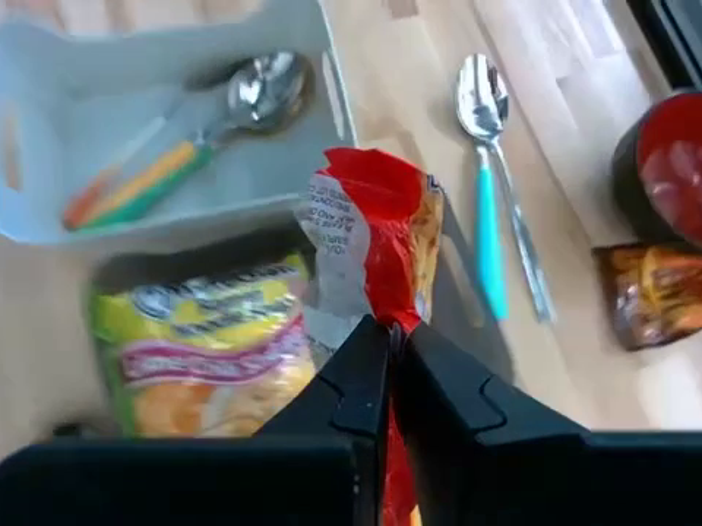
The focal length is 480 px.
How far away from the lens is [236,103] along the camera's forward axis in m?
0.328

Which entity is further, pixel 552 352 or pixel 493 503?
pixel 552 352

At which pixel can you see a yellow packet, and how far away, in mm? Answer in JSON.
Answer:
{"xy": [201, 348], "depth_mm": 240}

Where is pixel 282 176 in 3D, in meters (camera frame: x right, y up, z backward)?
(-0.048, 0.062, -0.336)

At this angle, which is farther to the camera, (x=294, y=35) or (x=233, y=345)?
(x=294, y=35)

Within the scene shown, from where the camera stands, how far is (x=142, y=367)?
22.4 cm

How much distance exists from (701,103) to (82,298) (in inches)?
17.28

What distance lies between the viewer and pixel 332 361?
0.263 ft

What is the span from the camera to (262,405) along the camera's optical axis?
0.801ft

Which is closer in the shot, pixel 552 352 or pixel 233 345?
pixel 233 345

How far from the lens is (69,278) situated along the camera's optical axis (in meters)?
0.310

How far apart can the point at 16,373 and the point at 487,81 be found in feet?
1.226

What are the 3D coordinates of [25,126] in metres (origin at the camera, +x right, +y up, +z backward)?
(-0.198, 0.083, -0.286)

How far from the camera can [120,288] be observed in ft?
0.782

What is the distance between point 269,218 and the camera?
10.67 inches

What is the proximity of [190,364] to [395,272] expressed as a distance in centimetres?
16.4

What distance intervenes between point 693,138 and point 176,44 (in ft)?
1.209

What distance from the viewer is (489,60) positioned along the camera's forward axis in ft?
1.244
